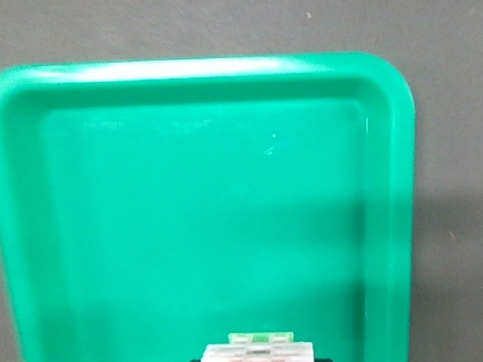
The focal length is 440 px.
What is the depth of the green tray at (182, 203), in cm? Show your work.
Actual span ≈ 26.5 cm
Edges: (0, 251), (410, 237)
Span in pixels = √((410 - 0)² + (251 - 237)²) = 410 px
Distance = focal length × actual span / span in pixels = 440 × 26.5 / 410 = 28.4 cm
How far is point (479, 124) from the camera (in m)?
0.290
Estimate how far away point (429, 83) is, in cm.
28.3
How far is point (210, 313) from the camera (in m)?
0.319
